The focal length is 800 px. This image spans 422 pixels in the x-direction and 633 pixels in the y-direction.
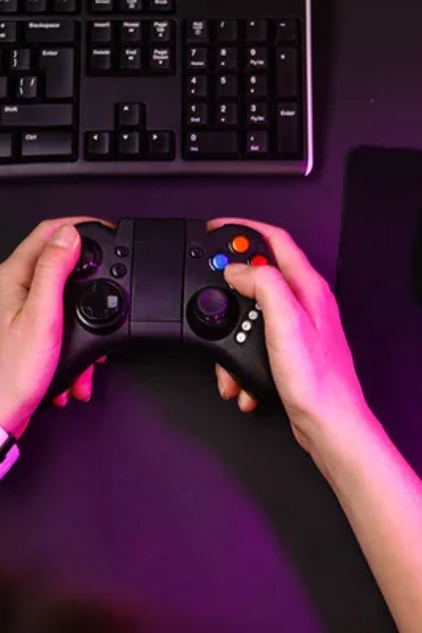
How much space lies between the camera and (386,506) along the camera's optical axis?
0.57 m

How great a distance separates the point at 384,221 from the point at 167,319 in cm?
21

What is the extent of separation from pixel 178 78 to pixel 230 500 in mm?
357

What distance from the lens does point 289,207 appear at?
697 millimetres

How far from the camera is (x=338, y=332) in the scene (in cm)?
63

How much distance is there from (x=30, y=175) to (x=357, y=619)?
0.44 m

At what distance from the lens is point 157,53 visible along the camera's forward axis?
2.25 ft

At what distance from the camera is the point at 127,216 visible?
693mm

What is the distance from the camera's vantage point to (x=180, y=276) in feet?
2.06

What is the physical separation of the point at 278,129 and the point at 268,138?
11mm

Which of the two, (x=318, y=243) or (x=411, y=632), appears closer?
(x=411, y=632)

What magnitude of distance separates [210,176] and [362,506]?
0.99 feet

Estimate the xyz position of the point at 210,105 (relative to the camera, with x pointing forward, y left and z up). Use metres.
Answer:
(0.68, 0.00, 0.18)

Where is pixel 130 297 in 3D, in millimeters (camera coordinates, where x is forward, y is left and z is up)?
(627, 63, 15)

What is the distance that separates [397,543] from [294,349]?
6.0 inches

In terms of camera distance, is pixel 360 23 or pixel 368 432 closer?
pixel 368 432

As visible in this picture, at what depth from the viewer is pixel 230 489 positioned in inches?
25.1

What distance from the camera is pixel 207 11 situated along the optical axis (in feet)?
2.26

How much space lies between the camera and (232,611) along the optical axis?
0.61 meters

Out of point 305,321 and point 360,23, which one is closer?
point 305,321

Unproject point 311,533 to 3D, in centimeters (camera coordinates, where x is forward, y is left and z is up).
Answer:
(63, -8, -17)
